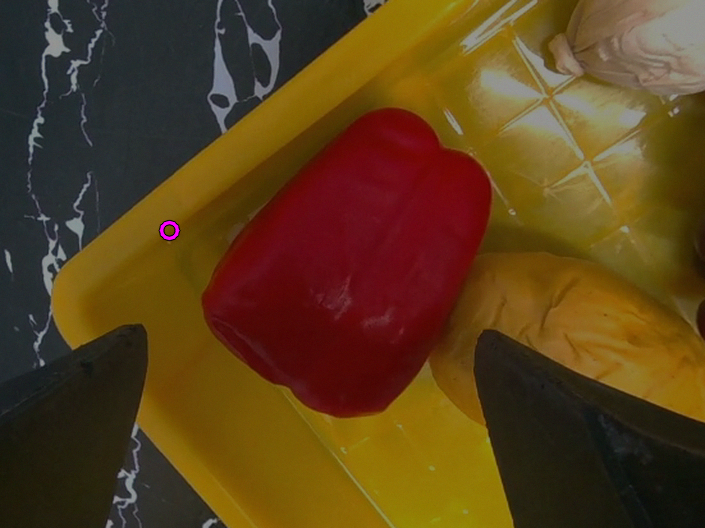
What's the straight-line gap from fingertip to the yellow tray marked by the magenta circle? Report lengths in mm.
51 millimetres
